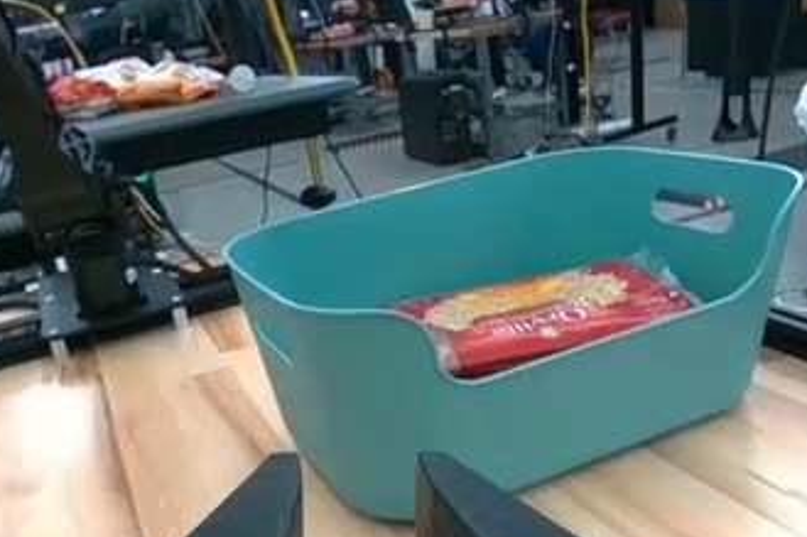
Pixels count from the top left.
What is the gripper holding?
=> Nothing.
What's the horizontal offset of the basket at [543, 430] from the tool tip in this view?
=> right 10.4 centimeters
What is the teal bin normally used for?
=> It is normally used for storing and carrying things.
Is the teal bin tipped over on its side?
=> No, the teal bin is standing upright.
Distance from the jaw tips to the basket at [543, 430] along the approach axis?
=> 23.1 centimeters
